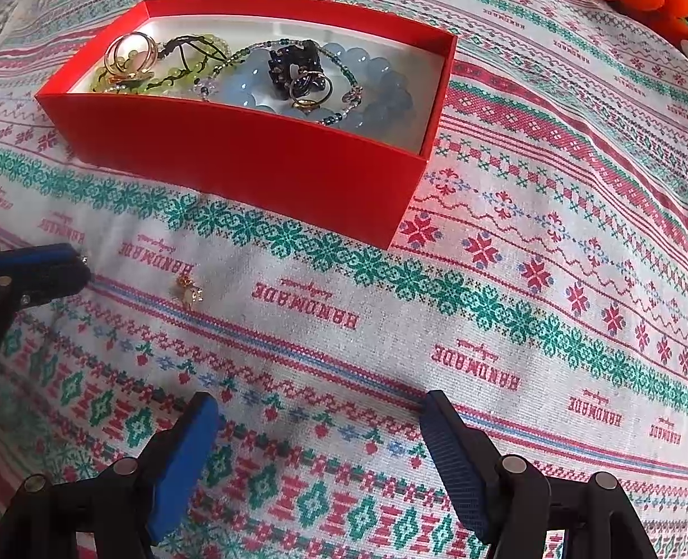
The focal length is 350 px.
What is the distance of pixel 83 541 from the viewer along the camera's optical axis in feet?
0.29

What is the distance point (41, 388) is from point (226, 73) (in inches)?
7.18

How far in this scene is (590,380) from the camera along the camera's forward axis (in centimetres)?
13.9

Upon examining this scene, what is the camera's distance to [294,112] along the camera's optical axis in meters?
0.14

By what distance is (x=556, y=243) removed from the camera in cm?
16.1

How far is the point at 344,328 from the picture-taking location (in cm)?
13.9

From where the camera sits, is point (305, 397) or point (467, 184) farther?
point (467, 184)

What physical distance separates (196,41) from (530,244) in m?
0.21

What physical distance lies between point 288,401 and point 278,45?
17.0cm

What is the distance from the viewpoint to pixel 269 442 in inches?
4.79

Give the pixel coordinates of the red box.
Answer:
[235,148]

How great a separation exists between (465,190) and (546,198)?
0.175 ft

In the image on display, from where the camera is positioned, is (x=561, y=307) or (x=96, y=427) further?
(x=561, y=307)

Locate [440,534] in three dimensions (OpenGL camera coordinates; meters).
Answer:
(0.044, -0.108, -0.115)

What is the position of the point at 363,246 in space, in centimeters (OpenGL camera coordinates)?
(0.9, 1.5, -15.1)

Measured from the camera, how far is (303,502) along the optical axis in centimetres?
11.5

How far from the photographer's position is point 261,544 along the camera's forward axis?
0.350 ft
